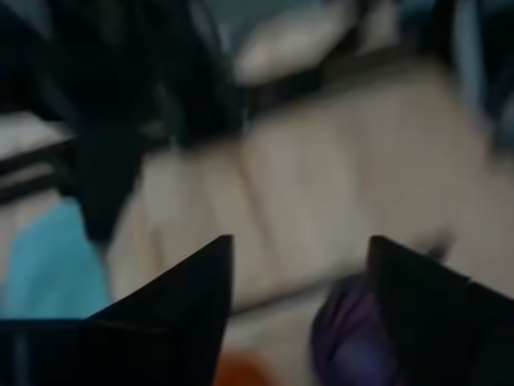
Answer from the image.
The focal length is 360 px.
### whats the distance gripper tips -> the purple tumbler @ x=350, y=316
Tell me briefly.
Estimated at 106 millimeters.

